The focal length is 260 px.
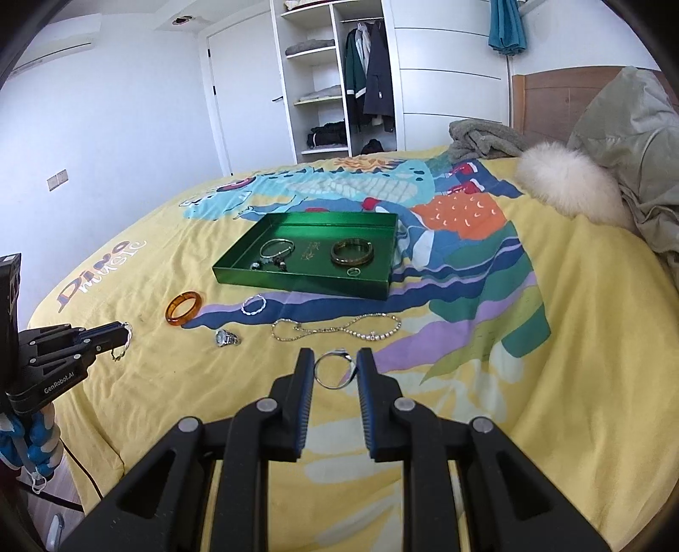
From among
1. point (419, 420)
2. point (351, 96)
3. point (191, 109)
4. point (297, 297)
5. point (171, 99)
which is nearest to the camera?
point (419, 420)

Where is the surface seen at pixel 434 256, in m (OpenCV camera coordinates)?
(0.160, -0.048, 0.399)

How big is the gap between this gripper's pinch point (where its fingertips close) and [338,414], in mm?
140

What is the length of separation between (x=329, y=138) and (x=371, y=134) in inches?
12.64

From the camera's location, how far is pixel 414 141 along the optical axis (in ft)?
4.54

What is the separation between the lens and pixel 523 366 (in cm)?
19.6

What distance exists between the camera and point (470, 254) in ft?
1.23

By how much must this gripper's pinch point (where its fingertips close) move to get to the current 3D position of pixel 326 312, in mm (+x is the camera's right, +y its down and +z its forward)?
(-13, 0, 228)

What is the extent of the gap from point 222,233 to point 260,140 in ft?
6.75

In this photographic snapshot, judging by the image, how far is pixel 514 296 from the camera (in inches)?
10.46

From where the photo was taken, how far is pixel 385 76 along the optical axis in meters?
1.18

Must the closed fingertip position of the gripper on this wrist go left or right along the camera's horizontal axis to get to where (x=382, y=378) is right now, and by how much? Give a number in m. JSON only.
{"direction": "right", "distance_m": 0.017}

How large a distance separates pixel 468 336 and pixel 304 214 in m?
0.42

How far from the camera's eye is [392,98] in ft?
4.14

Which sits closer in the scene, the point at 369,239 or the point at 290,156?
the point at 369,239

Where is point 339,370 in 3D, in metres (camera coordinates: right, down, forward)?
(0.004, 0.093, 0.279)

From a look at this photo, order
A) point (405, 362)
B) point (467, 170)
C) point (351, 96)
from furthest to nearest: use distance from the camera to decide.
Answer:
point (351, 96)
point (467, 170)
point (405, 362)

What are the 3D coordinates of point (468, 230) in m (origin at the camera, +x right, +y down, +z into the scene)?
(0.239, -0.100, 0.419)

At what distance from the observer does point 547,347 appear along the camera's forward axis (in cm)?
18.0

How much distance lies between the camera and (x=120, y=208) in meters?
1.41

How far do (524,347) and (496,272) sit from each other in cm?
12.8

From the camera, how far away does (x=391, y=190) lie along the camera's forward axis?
2.251ft

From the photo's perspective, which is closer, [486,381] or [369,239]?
[486,381]

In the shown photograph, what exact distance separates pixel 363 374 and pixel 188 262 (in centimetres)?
54.8

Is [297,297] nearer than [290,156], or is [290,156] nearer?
[297,297]

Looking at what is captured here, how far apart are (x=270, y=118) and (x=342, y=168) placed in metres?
1.63

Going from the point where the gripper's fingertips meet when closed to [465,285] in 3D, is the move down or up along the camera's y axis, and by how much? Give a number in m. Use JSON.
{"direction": "up", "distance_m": 0.037}
